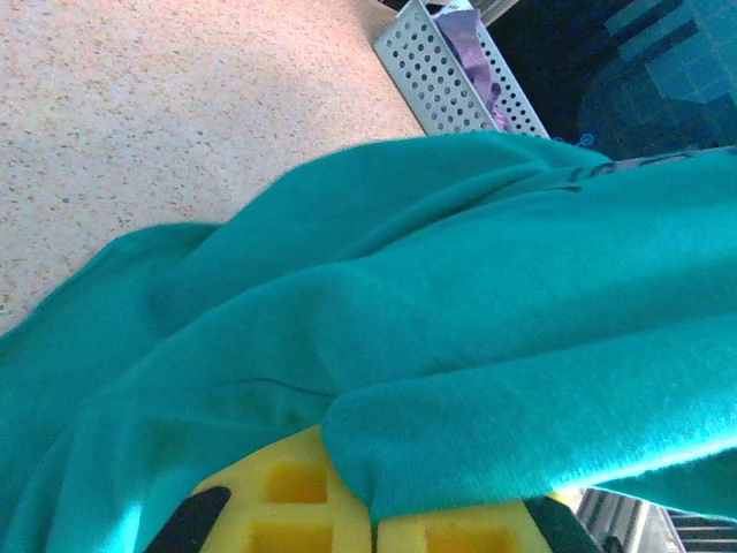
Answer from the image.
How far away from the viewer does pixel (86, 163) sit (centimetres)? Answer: 25.2 cm
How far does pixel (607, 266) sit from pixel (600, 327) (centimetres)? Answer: 1.4 cm
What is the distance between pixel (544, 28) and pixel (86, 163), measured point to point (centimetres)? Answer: 68.7 cm
